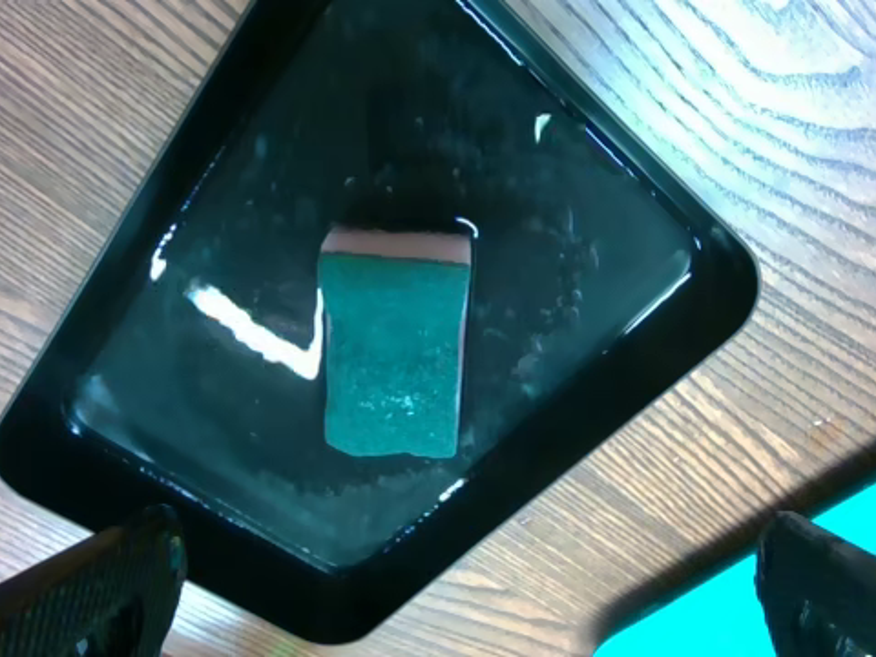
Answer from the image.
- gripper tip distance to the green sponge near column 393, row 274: 13.1 centimetres.
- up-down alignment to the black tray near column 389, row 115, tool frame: 4.7 centimetres up.
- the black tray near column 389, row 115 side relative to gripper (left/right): Left.
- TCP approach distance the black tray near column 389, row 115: 15.5 centimetres.
